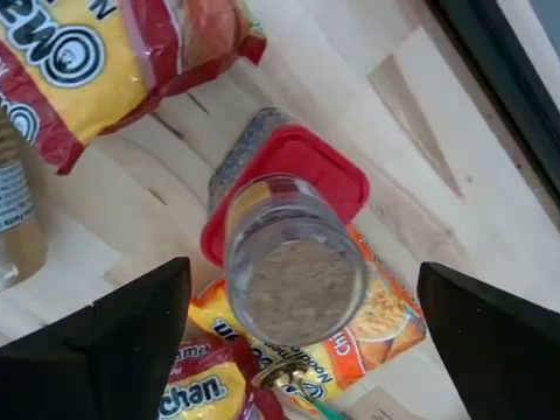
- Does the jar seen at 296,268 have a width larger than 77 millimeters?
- no
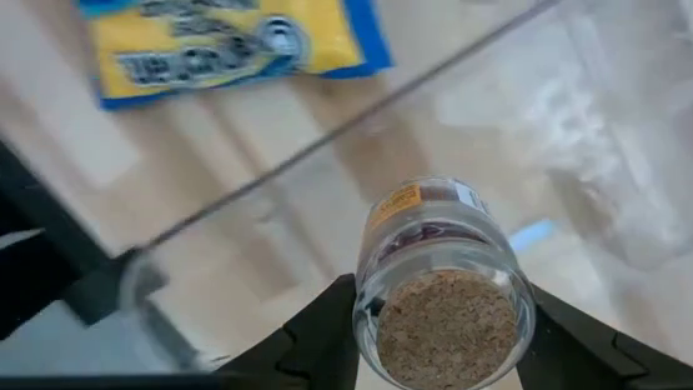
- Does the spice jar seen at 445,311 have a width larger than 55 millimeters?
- no
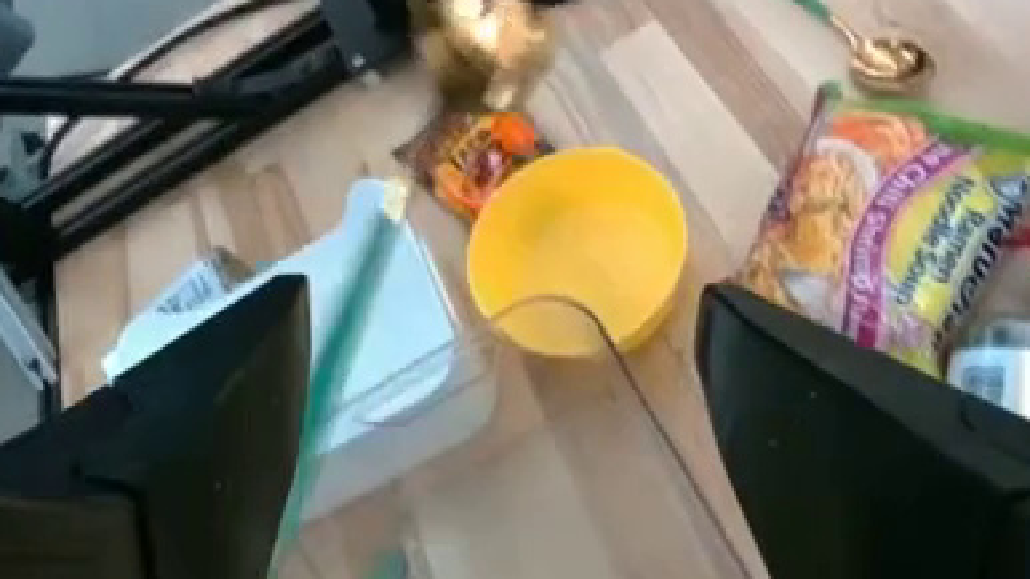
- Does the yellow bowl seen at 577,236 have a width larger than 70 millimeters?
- yes
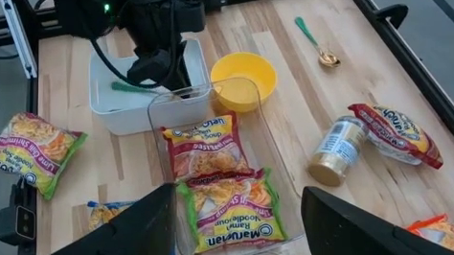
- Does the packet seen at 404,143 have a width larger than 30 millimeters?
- yes
